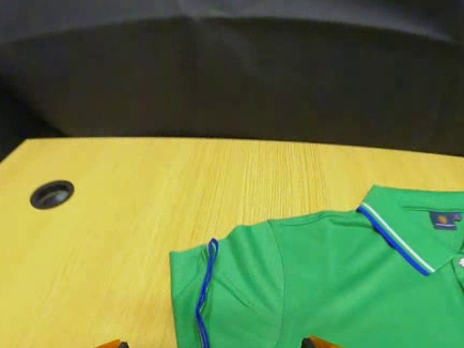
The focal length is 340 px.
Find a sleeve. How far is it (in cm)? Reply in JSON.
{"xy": [226, 272], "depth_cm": 25.5}
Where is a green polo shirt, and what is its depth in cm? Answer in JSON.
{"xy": [416, 277], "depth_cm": 24.0}
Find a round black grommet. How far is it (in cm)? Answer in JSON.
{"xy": [55, 192], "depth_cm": 34.3}
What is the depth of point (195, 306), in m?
0.23
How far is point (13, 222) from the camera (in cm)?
30.4
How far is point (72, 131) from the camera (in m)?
0.43
